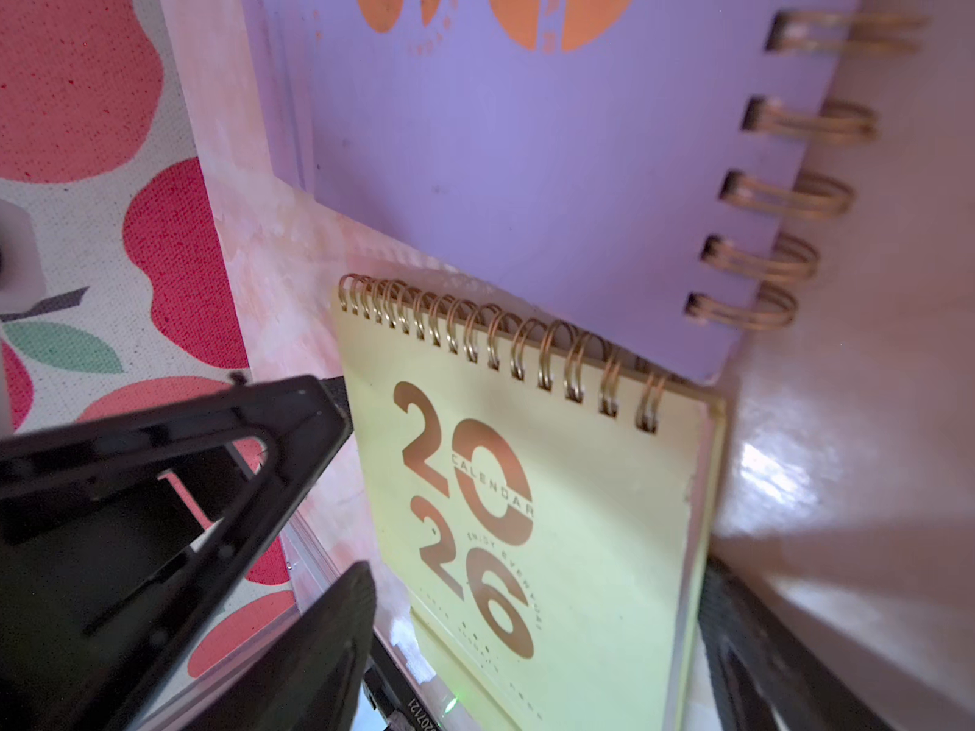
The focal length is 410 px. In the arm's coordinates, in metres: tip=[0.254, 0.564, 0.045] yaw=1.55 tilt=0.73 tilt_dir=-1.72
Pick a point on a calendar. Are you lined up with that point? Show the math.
Calendar: at (545, 505)
Going straight down, the gripper lands at: (573, 547)
Gap right in the picture ≈ -0.008 m
Gap up in the picture ≈ 0.008 m
Picture right, in the arm's axes = (cos(yaw), sin(yaw)) = (cos(1.55), sin(1.55)) = (0.021, 1.000)
Picture up, in the arm's axes = (-sin(yaw), cos(yaw)) = (-1.000, 0.021)
Move = gap right × picture right + gap up × picture up = -0.008 × (0.021, 1.000) + 0.008 × (-1.000, 0.021) = (-0.008, -0.008) m
New position = tip + move = (0.254, 0.564) + (-0.008, -0.008) = (0.246, 0.556) m
Distance to move = √((-0.008)² + (-0.008)²) = 0.011 m
Lined up (within 0.02 m)? 0.011 < 0.02, so yes
